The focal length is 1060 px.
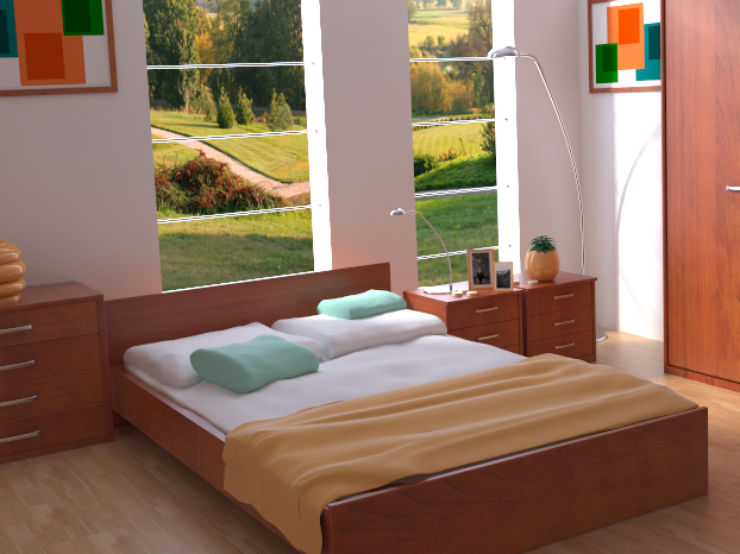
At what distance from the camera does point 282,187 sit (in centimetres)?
732

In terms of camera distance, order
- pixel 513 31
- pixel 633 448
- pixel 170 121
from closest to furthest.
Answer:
pixel 633 448, pixel 513 31, pixel 170 121

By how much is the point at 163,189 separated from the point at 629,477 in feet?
14.3

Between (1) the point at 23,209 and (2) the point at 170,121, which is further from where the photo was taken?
(2) the point at 170,121

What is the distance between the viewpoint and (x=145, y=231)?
4.77 metres

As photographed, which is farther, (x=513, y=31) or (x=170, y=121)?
(x=170, y=121)

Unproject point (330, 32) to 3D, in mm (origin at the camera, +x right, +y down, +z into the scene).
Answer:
(-196, -1199, 5120)

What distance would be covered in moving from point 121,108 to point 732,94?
2657mm

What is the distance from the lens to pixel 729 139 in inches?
179

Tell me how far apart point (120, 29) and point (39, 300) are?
126 centimetres

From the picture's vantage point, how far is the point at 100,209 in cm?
465

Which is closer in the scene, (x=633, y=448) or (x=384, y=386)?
(x=633, y=448)

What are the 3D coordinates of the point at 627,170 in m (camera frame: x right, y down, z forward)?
(1.40, -0.58, 5.74)

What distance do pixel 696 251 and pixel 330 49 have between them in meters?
1.98

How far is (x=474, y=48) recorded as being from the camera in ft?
24.7

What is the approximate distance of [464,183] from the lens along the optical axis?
769cm

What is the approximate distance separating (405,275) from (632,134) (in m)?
1.45

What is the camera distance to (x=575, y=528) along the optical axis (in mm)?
3291

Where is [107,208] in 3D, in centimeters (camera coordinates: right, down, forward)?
(-117, -30, 466)

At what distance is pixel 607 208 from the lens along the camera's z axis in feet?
19.4

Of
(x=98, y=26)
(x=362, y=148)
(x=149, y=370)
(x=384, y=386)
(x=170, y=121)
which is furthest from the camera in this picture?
(x=170, y=121)

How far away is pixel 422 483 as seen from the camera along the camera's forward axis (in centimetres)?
297

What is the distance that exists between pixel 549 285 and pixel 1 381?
2.53 metres
